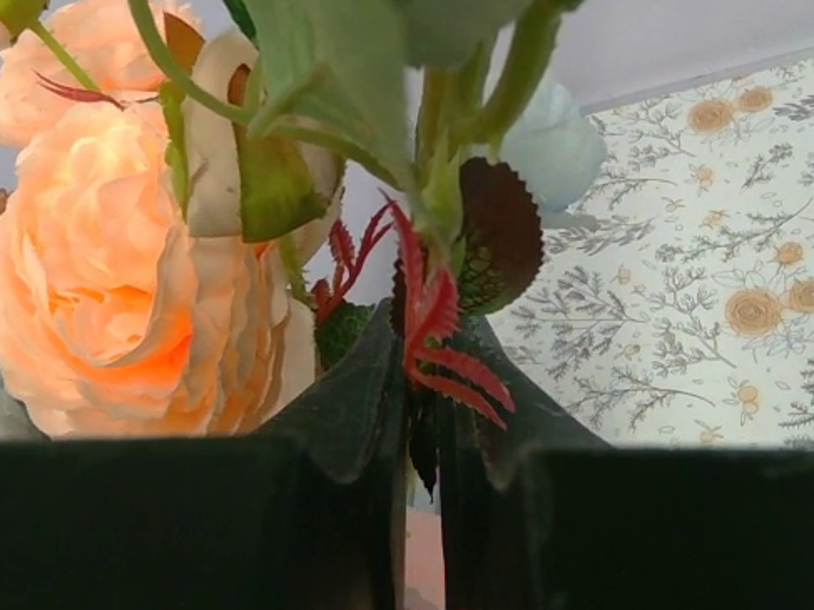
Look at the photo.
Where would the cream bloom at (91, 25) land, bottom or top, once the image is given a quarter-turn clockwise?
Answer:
Top.
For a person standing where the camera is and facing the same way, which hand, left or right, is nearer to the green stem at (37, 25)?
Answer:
Left.
